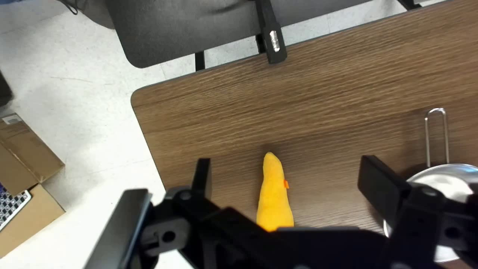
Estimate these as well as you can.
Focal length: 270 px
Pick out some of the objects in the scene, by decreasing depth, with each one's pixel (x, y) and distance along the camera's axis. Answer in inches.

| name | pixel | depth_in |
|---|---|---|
| cardboard box | [26, 161] | 40.6 |
| silver metal pot | [453, 180] | 13.1 |
| yellow plush toy | [274, 212] | 11.8 |

